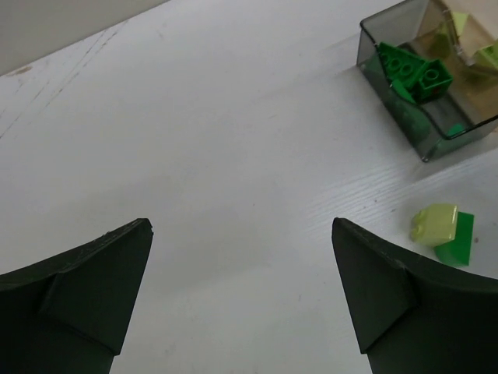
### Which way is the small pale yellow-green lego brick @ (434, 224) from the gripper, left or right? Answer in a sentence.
To bring the tool in line with the small pale yellow-green lego brick @ (434, 224), nudge it right.

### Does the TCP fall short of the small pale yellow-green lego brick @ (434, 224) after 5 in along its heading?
no

